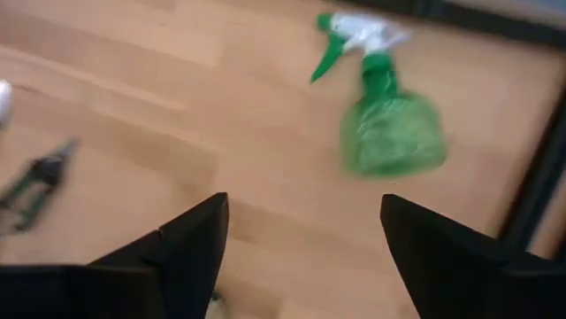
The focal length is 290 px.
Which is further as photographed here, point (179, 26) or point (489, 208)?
point (179, 26)

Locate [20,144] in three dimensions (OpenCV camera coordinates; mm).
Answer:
(-346, -17, 377)

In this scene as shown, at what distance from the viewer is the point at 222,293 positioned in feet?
1.169

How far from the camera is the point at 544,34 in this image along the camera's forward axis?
26.2cm

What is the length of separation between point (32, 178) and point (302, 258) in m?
0.369

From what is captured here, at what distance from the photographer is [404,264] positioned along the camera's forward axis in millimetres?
91

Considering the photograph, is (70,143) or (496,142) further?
(70,143)

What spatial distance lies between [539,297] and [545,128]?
0.318m

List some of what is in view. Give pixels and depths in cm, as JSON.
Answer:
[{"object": "bottle", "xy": [393, 136], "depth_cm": 24.2}]

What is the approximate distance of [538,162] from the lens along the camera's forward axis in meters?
0.278

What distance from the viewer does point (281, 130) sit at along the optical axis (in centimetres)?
32.1

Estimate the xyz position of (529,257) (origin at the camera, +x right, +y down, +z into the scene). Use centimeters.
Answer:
(5.4, 2.2, 6.2)

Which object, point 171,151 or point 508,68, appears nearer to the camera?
point 508,68

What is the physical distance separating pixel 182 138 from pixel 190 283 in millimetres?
291

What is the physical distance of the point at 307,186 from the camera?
1.063 ft

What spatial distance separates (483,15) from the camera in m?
0.261

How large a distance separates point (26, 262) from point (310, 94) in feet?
1.481

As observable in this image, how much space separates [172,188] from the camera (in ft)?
1.149
